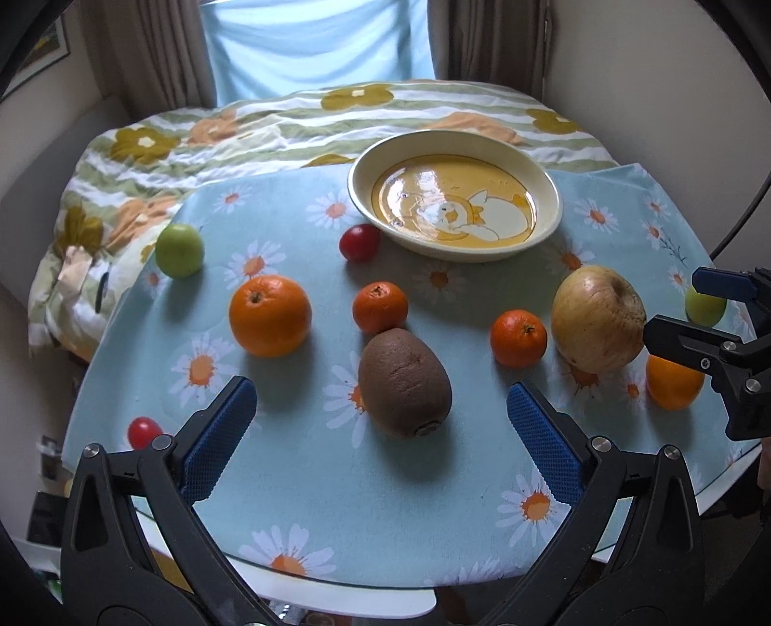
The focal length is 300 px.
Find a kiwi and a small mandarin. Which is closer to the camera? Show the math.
Kiwi: pixel (404, 383), depth ≈ 14.8 cm
Small mandarin: pixel (379, 307), depth ≈ 18.3 cm
Depths: 14.8 < 18.3
Closer: kiwi
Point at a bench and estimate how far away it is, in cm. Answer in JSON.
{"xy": [299, 487], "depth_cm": 14.7}
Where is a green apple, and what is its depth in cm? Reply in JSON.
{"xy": [179, 251], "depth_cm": 22.1}
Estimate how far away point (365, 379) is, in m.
0.161
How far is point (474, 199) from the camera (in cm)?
27.1
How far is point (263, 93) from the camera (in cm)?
119.4
